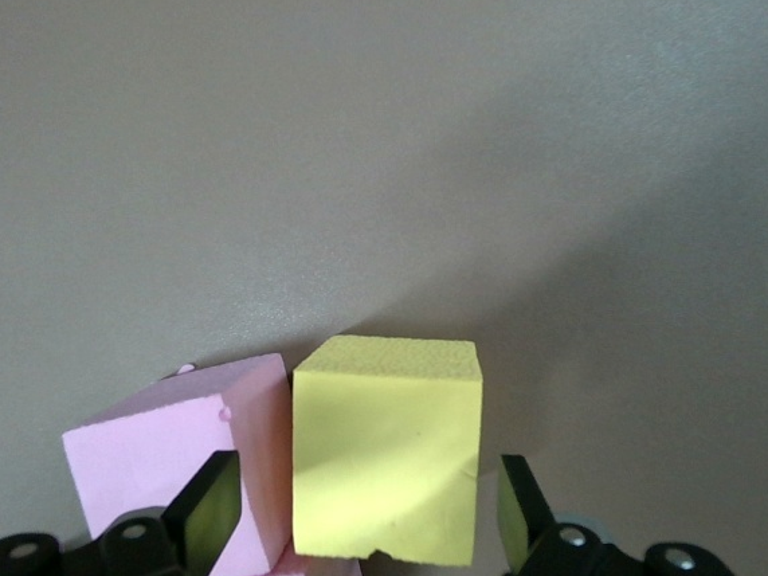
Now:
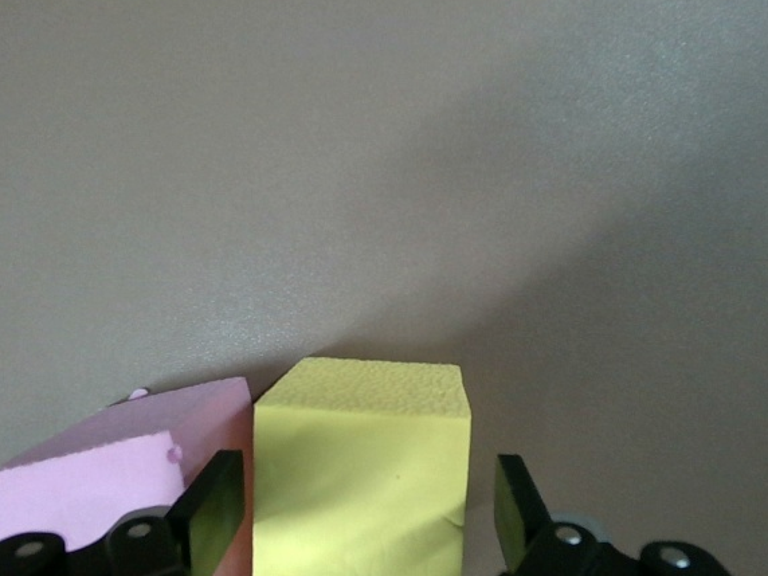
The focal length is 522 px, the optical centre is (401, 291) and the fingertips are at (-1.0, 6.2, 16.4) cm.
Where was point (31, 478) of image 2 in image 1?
[104, 434]
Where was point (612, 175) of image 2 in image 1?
[614, 166]
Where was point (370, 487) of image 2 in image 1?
[394, 443]
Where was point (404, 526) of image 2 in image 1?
[424, 478]
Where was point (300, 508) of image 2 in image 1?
[332, 461]
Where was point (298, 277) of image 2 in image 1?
[328, 262]
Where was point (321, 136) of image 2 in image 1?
[347, 134]
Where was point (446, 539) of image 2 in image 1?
[461, 488]
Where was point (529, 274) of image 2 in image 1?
[538, 258]
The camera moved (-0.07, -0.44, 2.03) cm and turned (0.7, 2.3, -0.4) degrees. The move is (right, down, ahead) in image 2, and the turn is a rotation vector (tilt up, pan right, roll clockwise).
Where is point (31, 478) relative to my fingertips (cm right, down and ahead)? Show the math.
In image 1: (104, 434)
Lens distortion: small
Corrected for the turn = (104, 434) rotated by (-0.7, -2.3, 0.4) degrees = (73, 442)
Shift in x = 73 − 31 = 42 px
Pixels from centre = 73 − 401 = -328 px
Depth = (focal length × move right − pixels from centre × move ahead) / shift = (522 × (-0.07) − (-328) × 2.03) / 42 = (-36.54 − (-665.84)) / 42 = 629.3 / 42 = 15.0 cm
Right of the camera ≈ -10.8 cm
Down from the camera ≈ 5.4 cm
From the fingertips = (right, down, depth) − fingertips = (-10.8, 5.4, 15.0) − (-1.0, 6.2, 16.4) = (-9.8, -0.8, -1.4) cm
Between the fingers? no
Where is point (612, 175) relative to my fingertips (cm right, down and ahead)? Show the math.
In image 1: (614, 166)
Lens distortion: small
Corrected for the turn = (614, 166) rotated by (-0.7, -2.3, 0.4) degrees = (590, 176)
Shift in x = 590 − 612 = -22 px
Pixels from centre = 590 − 401 = 189 px
Depth = (focal length × move right − pixels from centre × move ahead) / shift = (522 × (-0.07) − 189 × 2.03) / (-22) = (-36.54 − 383.67) / (-22) = -420.21 / (-22) = 19.1 cm
Right of the camera = (x − centre x) × depth / focal length = (612 − 401) × 19.1 / 522 = 7.7 cm
Down from the camera = (y − centre y) × depth / focal length = (175 − 291) × 19.1 / 522 = -4.2 cm
From the fingertips = (right, down, depth) − fingertips = (7.7, -4.2, 19.1) − (-1.0, 6.2, 16.4) = (8.7, -10.4, 2.7) cm
Between the fingers? no
